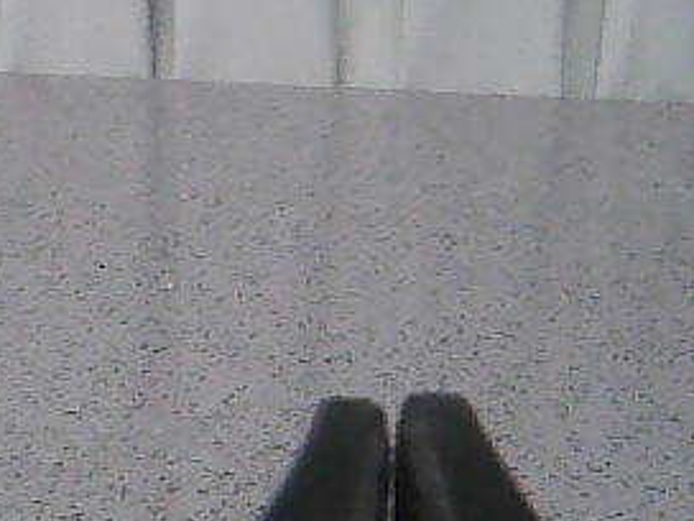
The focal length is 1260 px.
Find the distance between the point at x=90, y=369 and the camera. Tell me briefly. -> The point at x=90, y=369 lies at roughly 42.5 cm from the camera.
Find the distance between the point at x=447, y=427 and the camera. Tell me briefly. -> The point at x=447, y=427 lies at roughly 11.0 cm from the camera.
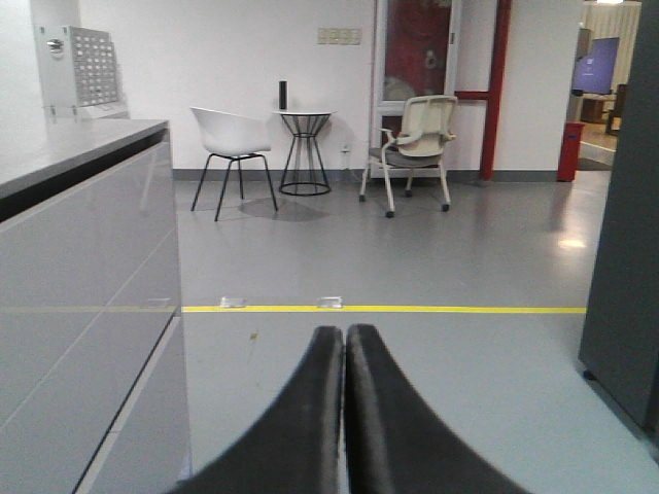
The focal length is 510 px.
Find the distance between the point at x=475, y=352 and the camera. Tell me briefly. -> The point at x=475, y=352 lies at roughly 200.7 cm from the camera.
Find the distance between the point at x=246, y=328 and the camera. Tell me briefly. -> The point at x=246, y=328 lies at roughly 217.8 cm from the camera.
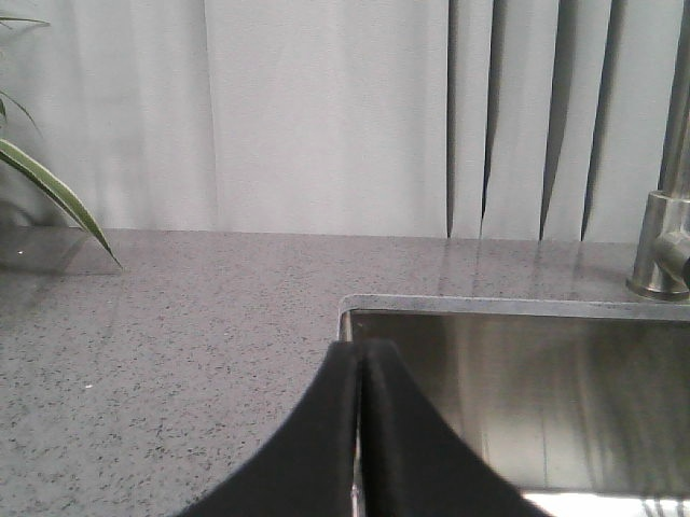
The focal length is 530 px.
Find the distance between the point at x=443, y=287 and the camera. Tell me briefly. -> The point at x=443, y=287 lies at roughly 51.0 cm from the camera.
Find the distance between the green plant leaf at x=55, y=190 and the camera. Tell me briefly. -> The green plant leaf at x=55, y=190 lies at roughly 46.0 cm from the camera.
